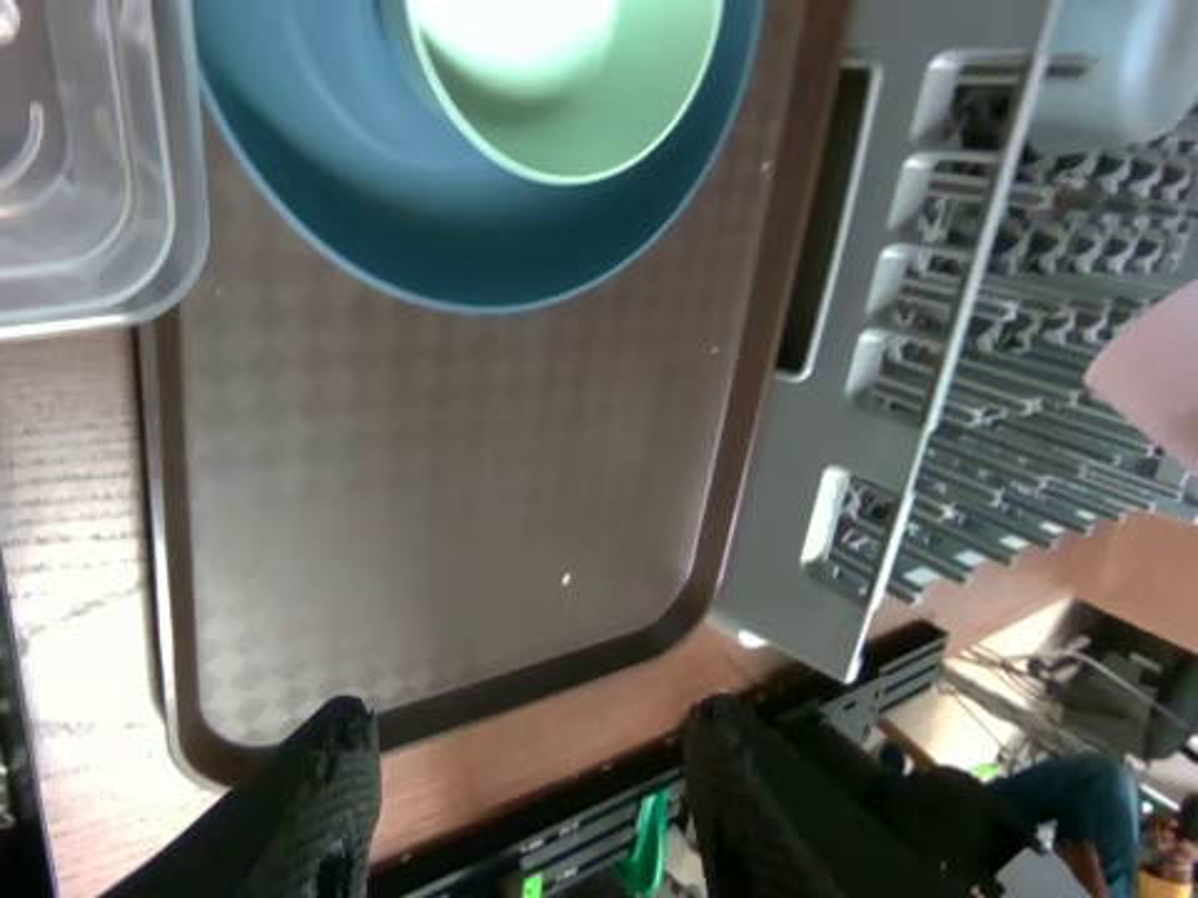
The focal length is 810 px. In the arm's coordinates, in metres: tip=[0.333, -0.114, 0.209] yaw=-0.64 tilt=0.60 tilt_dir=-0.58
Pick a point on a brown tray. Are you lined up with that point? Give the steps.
Brown tray: at (445, 482)
Where the gripper would land if lowered vertically: (146, 324)
Error right in the picture ~ 0.107 m
Error up in the picture ~ -0.086 m
Picture right, in the arm's axes = (cos(yaw), sin(yaw)) = (cos(-0.64), sin(-0.64)) = (0.802, -0.597)
Picture up, in the arm's axes = (-sin(yaw), cos(yaw)) = (0.597, 0.802)
Move = error right * picture right + error up * picture up = 0.107 * (0.802, -0.597) + (-0.086) * (0.597, 0.802) = (0.034, -0.133) m
New position = tip + move = (0.333, -0.114) + (0.034, -0.133) = (0.367, -0.247) m
Length of the move = sqrt(0.034**2 + (-0.133)**2) = 0.137 m
Lined up (within 0.02 m)? 0.137 >= 0.02, so no
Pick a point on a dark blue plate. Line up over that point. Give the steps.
Dark blue plate: at (477, 240)
Where the gripper would land if lowered vertically: (146, 324)
Error right in the picture ~ 0.113 m
Error up in the picture ~ 0.018 m
Picture right, in the arm's axes = (cos(yaw), sin(yaw)) = (cos(-0.64), sin(-0.64)) = (0.802, -0.597)
Picture up, in the arm's axes = (-sin(yaw), cos(yaw)) = (0.597, 0.802)
Move = error right * picture right + error up * picture up = 0.113 * (0.802, -0.597) + 0.018 * (0.597, 0.802) = (0.101, -0.053) m
New position = tip + move = (0.333, -0.114) + (0.101, -0.053) = (0.434, -0.167) m
Length of the move = sqrt(0.101**2 + (-0.053)**2) = 0.114 m
Lined up to begin with (within 0.02 m)? 0.114 >= 0.02, so no
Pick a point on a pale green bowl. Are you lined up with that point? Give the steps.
Pale green bowl: at (560, 76)
Where the gripper would land if lowered vertically: (146, 324)
Error right in the picture ~ 0.156 m
Error up in the picture ~ 0.074 m
Picture right, in the arm's axes = (cos(yaw), sin(yaw)) = (cos(-0.64), sin(-0.64)) = (0.802, -0.597)
Picture up, in the arm's axes = (-sin(yaw), cos(yaw)) = (0.597, 0.802)
Move = error right * picture right + error up * picture up = 0.156 * (0.802, -0.597) + 0.074 * (0.597, 0.802) = (0.169, -0.034) m
New position = tip + move = (0.333, -0.114) + (0.169, -0.034) = (0.502, -0.148) m
Length of the move = sqrt(0.169**2 + (-0.034)**2) = 0.172 m
Lined up (within 0.02 m)? 0.172 >= 0.02, so no
